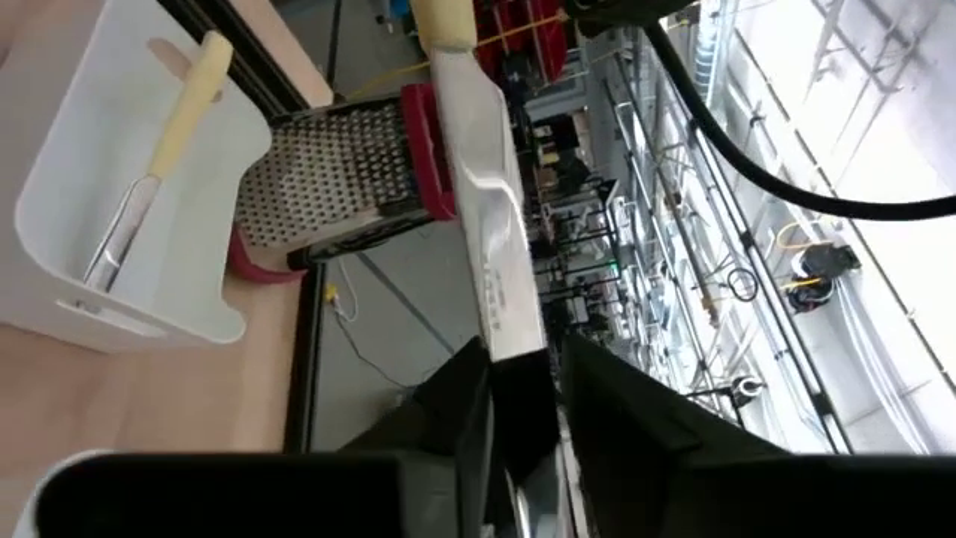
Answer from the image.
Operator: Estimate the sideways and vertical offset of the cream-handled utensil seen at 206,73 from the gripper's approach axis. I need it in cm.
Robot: 19.4 centimetres to the left, 6.7 centimetres up.
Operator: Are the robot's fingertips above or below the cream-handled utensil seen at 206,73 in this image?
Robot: Below.
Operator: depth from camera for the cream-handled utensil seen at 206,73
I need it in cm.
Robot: 32.1 centimetres.
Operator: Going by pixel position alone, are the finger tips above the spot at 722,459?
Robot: Yes.
